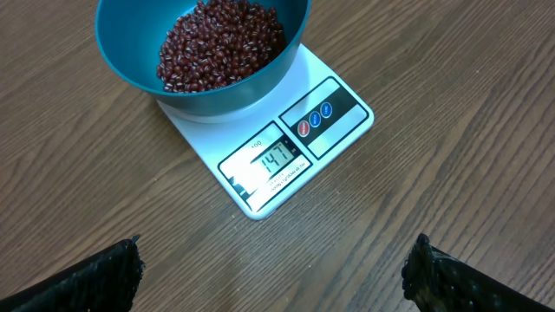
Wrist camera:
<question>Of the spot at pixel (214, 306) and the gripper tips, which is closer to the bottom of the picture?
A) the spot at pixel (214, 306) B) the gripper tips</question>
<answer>A</answer>
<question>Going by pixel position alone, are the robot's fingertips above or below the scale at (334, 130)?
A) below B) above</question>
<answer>A</answer>
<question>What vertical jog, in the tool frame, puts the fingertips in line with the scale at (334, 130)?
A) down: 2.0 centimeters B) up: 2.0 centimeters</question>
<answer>A</answer>
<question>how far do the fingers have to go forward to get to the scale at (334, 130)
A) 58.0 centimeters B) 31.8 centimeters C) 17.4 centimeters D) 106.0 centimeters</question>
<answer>C</answer>
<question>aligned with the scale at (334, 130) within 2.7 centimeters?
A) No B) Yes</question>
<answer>A</answer>
